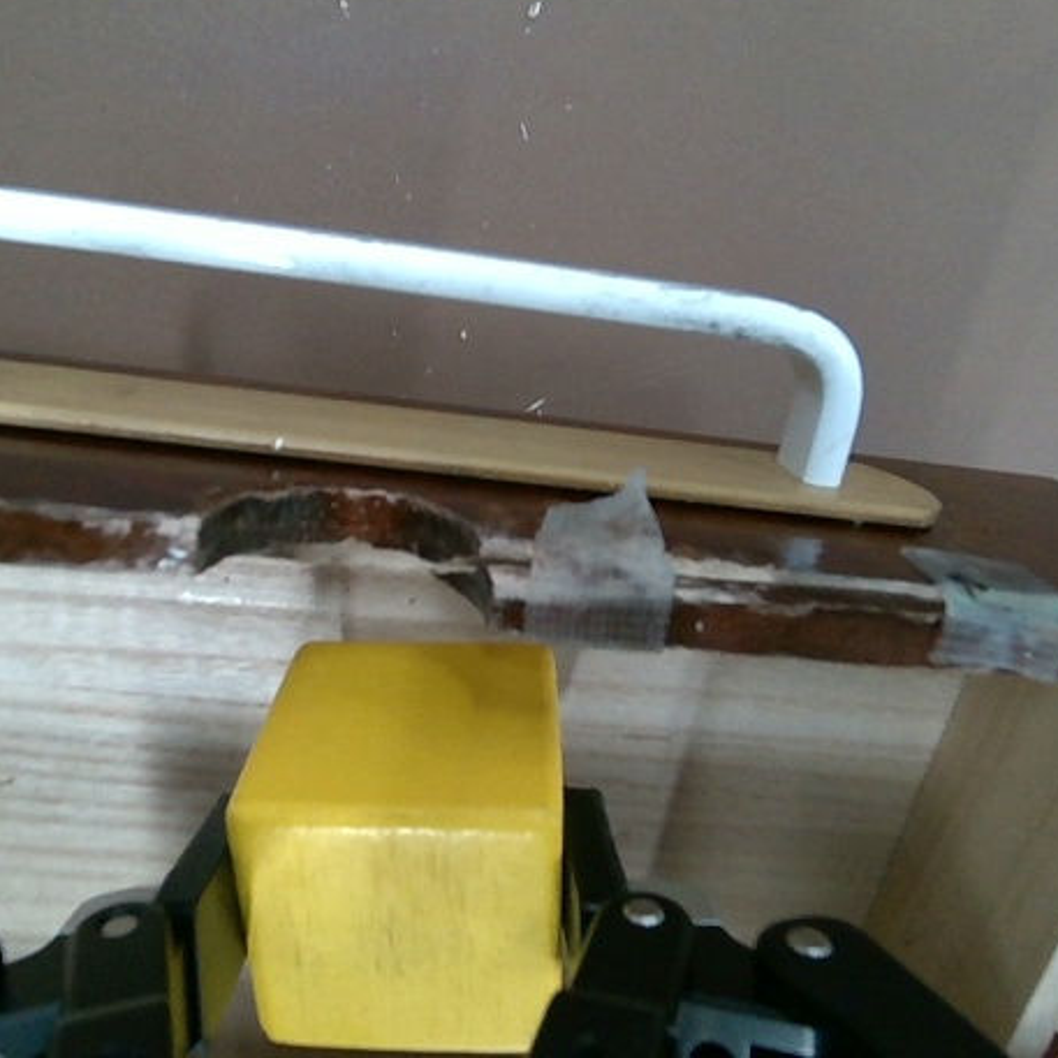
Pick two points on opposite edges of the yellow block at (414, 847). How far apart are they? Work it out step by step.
True span ≈ 4.7 cm
Endpoints: (228, 847), (561, 847)
Span in pixels = 561 − 228 = 333 px
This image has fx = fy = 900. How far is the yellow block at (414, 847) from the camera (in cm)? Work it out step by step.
Distance = focal length × true span / span in pixels = 900 × 4.7 / 333 = 12.7 cm
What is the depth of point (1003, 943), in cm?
19.3
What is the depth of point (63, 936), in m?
0.117
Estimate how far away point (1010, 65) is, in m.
0.269
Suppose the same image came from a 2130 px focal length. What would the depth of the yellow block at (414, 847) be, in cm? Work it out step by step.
Distance = focal length × true span / span in pixels = 2130 × 4.7 / 333 = 30.1 cm
